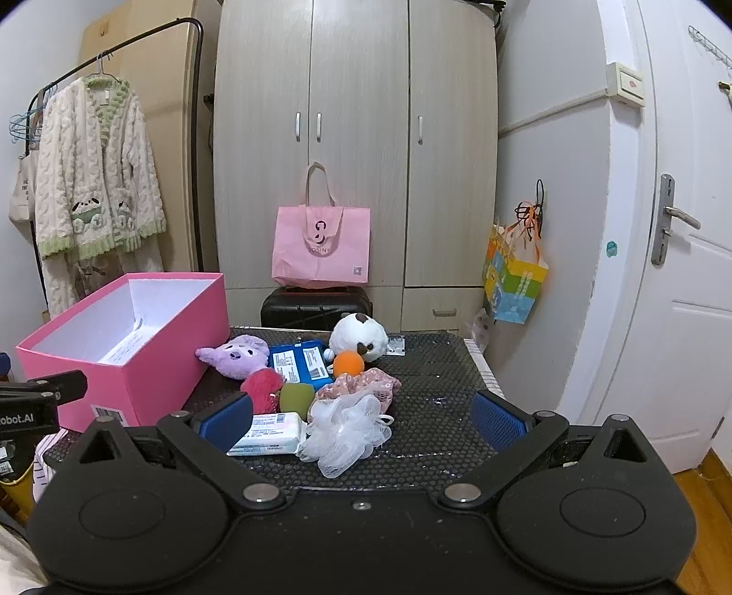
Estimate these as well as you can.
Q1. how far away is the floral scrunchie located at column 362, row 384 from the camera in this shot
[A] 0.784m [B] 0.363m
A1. [B] 0.363m

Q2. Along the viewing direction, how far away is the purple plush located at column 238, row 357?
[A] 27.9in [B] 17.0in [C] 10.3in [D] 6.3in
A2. [B] 17.0in

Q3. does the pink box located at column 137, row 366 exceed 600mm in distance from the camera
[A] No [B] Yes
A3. [A] No

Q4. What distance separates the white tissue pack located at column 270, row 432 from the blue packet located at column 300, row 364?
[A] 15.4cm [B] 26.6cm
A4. [A] 15.4cm

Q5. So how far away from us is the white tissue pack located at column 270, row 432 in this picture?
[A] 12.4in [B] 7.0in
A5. [A] 12.4in

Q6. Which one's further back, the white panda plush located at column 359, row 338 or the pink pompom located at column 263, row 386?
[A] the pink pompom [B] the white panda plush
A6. [B] the white panda plush

